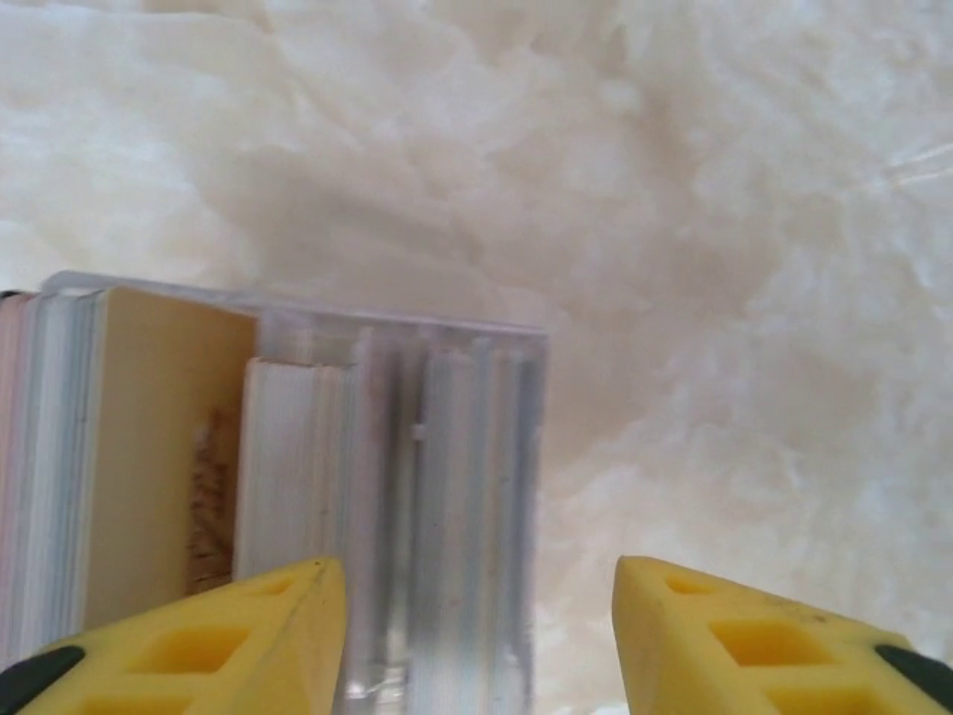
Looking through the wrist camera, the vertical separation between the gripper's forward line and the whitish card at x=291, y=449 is 1.6 centimetres up.
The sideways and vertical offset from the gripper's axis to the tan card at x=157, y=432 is 5.0 centimetres to the left and 2.4 centimetres up.
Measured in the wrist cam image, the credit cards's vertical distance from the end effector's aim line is 2.8 centimetres up.
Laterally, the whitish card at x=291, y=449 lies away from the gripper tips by 3.2 centimetres to the left.
